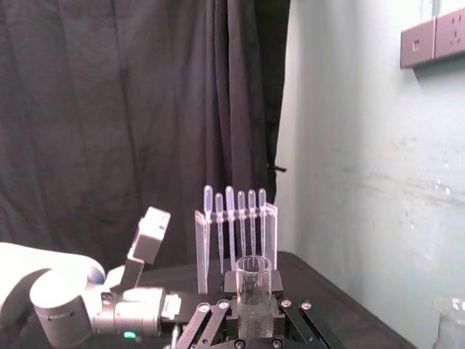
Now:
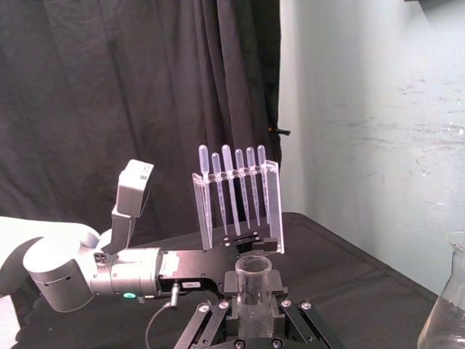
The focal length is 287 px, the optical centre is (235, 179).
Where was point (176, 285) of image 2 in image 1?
[176, 328]
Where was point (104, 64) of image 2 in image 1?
[114, 89]
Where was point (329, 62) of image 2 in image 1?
[328, 110]
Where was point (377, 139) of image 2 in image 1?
[369, 187]
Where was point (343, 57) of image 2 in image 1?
[341, 107]
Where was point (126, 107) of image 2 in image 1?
[130, 132]
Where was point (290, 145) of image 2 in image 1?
[285, 181]
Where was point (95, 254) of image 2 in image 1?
[102, 293]
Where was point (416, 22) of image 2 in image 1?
[410, 87]
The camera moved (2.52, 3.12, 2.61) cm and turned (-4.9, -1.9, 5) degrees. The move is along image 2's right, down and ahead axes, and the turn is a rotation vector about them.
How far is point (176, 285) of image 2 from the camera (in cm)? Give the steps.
Match in image 1: (176, 328)
Lens distortion: small
Without the rotation = (176, 328) rotated by (4.9, 1.9, -5) degrees = (200, 301)
Shift in x = 200 - 176 = 24 px
Pixels from centre = 200 - 235 = -35 px
Depth = (focal length · move right - pixels from centre · move ahead) / shift = (287 · 2.52 - (-35) · 2.61) / 24 = (723.24 - (-91.35)) / 24 = 814.59 / 24 = 33.9 cm
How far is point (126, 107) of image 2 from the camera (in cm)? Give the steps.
Match in image 1: (130, 132)
Lens distortion: small
Without the rotation = (130, 132) rotated by (4.9, 1.9, -5) degrees = (134, 116)
Shift in y = 116 - 107 = 9 px, too small to triangulate
Estimated depth ≈ 115.9 cm
